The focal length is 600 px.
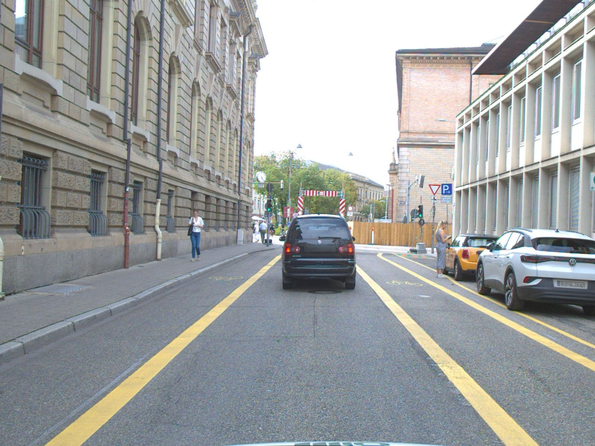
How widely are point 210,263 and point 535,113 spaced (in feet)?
50.0

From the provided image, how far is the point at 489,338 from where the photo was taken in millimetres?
8558

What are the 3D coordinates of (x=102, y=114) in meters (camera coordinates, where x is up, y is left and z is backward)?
(2.63, 4.94, -15.32)

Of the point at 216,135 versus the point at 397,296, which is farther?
the point at 216,135

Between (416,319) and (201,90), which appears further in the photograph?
(201,90)

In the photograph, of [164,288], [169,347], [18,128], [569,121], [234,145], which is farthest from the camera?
[234,145]

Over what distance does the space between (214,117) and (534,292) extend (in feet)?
77.6

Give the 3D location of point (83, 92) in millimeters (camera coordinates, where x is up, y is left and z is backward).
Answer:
(2958, 5076, -14350)

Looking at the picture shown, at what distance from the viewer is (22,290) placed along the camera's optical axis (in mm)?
11261

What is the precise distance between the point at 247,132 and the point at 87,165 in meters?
30.8

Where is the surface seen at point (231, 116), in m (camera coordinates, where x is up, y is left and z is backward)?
(6.33, 4.12, -37.41)

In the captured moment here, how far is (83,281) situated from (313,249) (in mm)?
5260

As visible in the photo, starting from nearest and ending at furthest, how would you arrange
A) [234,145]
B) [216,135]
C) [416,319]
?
[416,319] → [216,135] → [234,145]

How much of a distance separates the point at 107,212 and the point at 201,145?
1292cm

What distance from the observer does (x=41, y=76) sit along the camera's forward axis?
11876 millimetres

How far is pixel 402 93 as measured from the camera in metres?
59.4

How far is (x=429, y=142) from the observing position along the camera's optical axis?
5874 cm

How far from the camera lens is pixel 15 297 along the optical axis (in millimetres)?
10854

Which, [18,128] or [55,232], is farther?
[55,232]

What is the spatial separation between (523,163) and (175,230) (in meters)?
15.8

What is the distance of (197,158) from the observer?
28.6 m

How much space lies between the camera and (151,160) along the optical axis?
20.0 metres

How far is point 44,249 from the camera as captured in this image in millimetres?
12109
